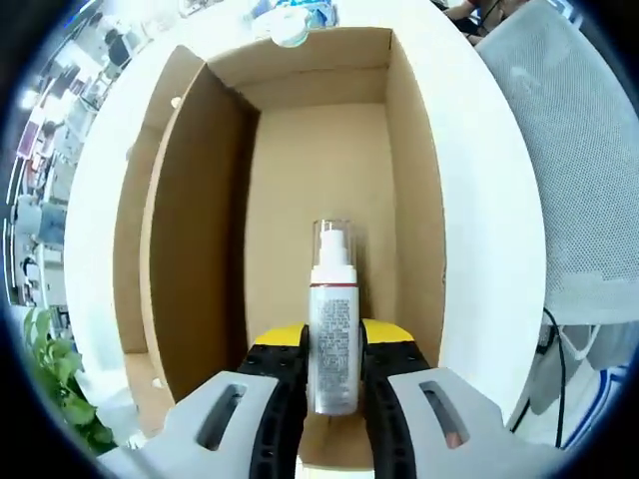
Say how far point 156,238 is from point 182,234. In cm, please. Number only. 2.3
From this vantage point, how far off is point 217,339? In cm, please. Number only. 14.2
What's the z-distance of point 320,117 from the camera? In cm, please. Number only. 18.6
